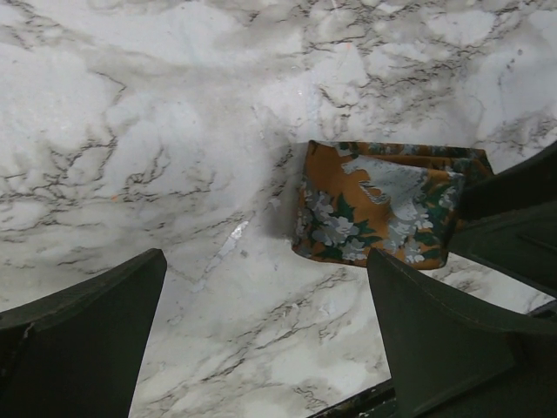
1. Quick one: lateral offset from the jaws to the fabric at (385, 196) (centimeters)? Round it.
Right 6 cm.
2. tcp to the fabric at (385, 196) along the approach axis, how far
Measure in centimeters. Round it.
5 cm.
